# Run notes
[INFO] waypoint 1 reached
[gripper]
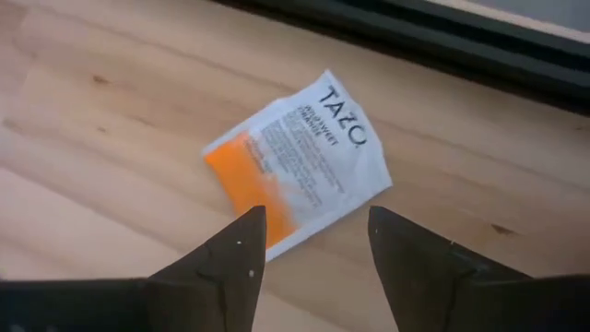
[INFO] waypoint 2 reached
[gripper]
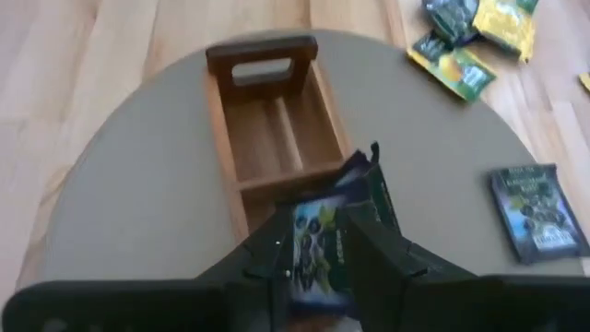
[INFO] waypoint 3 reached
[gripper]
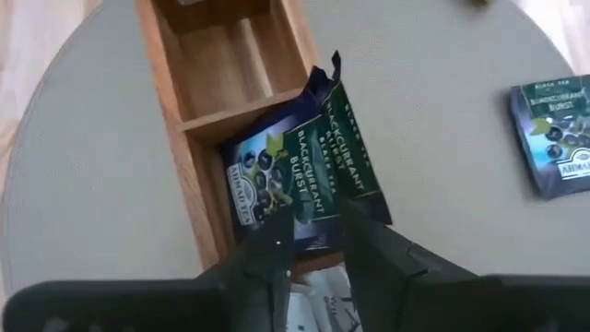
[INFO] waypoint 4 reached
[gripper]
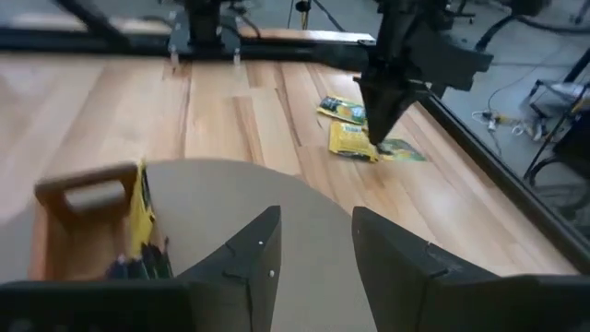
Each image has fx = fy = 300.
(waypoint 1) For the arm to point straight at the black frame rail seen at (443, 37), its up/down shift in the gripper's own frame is 64 millimetres up.
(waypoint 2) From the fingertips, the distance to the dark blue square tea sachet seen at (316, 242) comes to 42 millimetres.
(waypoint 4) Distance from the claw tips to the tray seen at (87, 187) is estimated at 211 millimetres.
